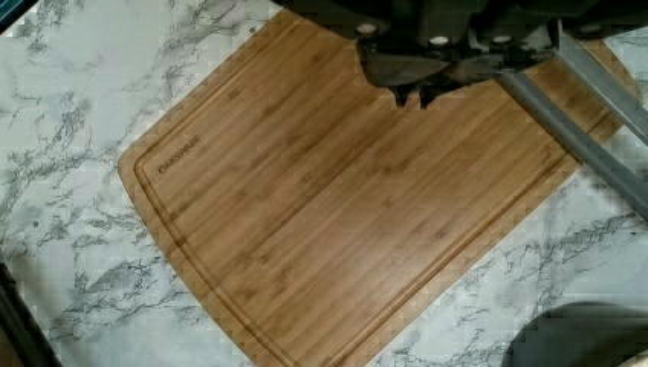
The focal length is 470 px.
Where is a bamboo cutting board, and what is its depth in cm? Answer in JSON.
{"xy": [321, 213], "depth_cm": 42.3}
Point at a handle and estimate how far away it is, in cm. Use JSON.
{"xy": [578, 133], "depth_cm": 39.1}
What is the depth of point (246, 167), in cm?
43.4
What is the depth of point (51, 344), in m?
0.434
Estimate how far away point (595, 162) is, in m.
0.386
